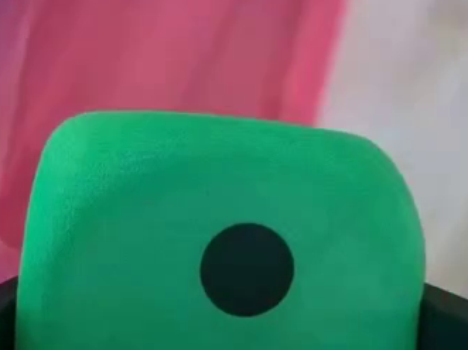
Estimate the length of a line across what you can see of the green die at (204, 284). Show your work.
Real size ≈ 7.3 cm
Edges: (20, 284), (422, 284)
Size in the image = 422 - 20 = 402 px
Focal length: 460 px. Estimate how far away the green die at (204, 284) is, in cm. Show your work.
Depth = focal length * real size / size in the image = 460 * 7.3 / 402 = 8.4 cm
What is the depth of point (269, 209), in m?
0.08
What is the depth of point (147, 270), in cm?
7.9
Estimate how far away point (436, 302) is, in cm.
8.5
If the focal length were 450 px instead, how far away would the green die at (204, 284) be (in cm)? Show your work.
Depth = focal length * real size / size in the image = 450 * 7.3 / 402 = 8.2 cm
